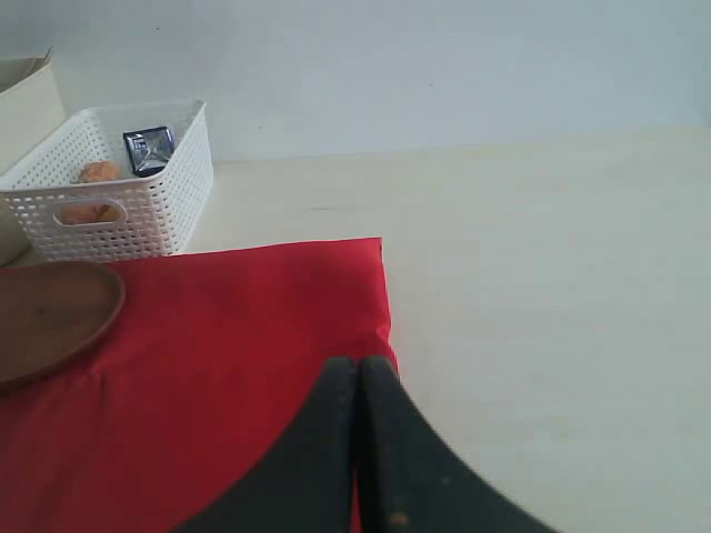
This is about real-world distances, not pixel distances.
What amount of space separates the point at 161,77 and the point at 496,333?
0.482 meters

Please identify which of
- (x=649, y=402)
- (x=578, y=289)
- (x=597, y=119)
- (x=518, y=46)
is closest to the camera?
(x=649, y=402)

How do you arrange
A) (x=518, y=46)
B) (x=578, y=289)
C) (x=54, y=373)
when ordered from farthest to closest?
(x=518, y=46) → (x=578, y=289) → (x=54, y=373)

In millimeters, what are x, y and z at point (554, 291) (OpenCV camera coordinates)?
(157, 37, 429)

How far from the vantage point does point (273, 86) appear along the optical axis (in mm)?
644

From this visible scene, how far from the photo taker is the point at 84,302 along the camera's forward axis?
0.439 metres

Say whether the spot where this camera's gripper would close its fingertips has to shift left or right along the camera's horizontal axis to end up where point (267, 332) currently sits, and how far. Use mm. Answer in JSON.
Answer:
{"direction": "left", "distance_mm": 64}

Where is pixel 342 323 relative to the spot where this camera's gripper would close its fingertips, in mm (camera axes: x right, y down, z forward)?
(-9, 24, 276)

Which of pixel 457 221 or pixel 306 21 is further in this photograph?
pixel 306 21

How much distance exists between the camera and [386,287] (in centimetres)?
44.9

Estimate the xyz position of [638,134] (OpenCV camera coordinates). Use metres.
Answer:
(0.345, -0.132, 0.670)

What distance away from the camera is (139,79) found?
641 mm

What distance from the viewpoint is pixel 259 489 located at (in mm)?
69

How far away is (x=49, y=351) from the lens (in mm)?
395

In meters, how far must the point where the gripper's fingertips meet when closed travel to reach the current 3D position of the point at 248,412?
0.238

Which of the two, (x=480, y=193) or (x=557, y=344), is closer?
(x=557, y=344)

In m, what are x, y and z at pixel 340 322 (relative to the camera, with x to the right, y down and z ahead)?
(-0.009, 0.057, 0.397)

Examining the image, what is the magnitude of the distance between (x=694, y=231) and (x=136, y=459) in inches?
18.73

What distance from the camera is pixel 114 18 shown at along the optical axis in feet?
1.983

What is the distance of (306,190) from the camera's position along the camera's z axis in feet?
2.005

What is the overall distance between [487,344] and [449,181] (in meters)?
0.260

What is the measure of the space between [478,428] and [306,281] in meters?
0.179

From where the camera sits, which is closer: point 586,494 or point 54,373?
point 586,494

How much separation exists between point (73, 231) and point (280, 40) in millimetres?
304

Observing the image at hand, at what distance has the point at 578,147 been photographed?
2.145 ft

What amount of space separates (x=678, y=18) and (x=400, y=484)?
69.6 cm

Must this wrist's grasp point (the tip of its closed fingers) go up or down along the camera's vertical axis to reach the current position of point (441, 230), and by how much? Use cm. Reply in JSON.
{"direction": "up", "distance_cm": 4.7}
